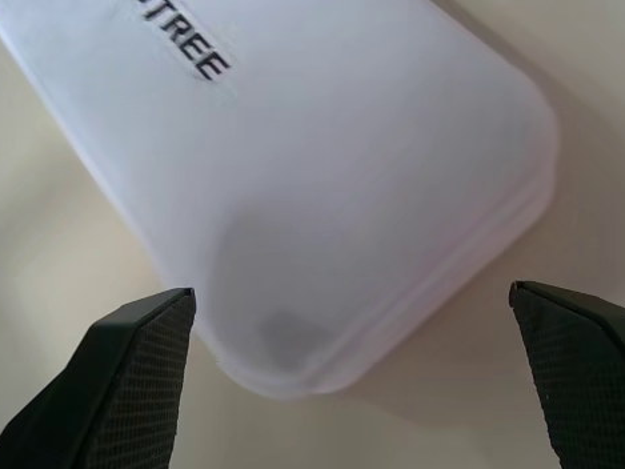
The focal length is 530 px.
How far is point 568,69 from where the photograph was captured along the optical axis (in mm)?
120

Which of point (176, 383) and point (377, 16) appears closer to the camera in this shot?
point (176, 383)

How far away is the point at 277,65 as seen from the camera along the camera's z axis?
5.01 inches

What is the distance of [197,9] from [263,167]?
54 mm

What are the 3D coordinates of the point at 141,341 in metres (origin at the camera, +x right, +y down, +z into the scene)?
(-0.024, 0.015, 0.073)

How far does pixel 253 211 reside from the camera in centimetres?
11.1

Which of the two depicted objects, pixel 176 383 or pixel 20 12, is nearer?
pixel 176 383

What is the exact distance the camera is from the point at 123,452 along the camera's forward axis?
65mm

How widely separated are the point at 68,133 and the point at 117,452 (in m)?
0.10

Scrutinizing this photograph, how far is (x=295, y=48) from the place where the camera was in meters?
0.13

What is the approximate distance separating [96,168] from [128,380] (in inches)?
3.38

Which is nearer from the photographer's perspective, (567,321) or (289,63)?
(567,321)

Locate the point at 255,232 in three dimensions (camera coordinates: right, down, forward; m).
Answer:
(-0.012, 0.000, 0.109)

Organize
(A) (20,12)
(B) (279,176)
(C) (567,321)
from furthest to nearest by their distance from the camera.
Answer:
(A) (20,12) → (B) (279,176) → (C) (567,321)

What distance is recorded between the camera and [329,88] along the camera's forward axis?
11.9 centimetres

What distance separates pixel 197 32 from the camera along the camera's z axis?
5.37 inches

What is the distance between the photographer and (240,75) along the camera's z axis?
12.9 centimetres

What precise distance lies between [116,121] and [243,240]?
55mm

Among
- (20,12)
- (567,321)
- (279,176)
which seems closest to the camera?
(567,321)

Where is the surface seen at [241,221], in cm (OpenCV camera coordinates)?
(-1.5, -0.3, 11.1)

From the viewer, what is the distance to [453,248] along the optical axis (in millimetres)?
106

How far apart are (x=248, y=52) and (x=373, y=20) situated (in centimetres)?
3.1
